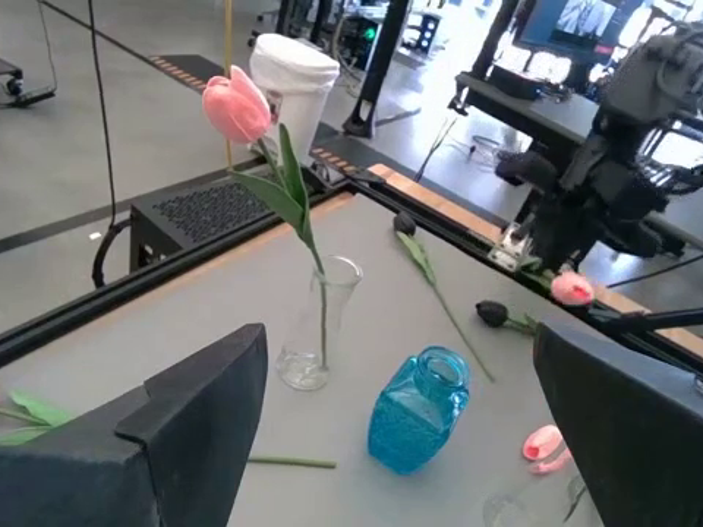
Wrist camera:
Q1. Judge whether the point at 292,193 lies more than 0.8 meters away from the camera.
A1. no

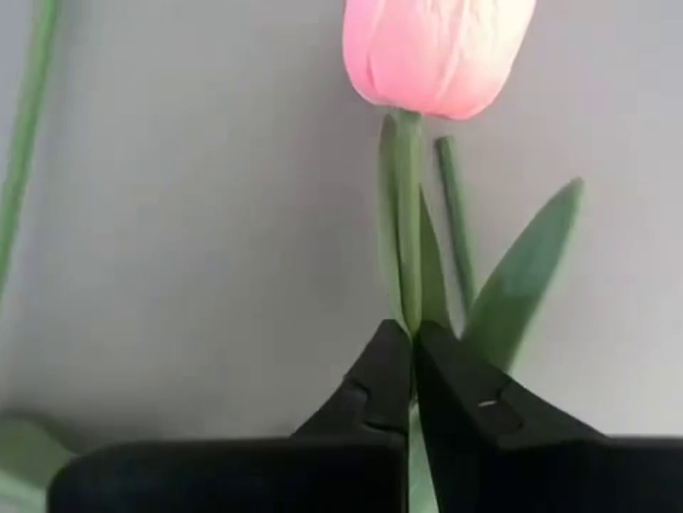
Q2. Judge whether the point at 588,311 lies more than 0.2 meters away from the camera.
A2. no

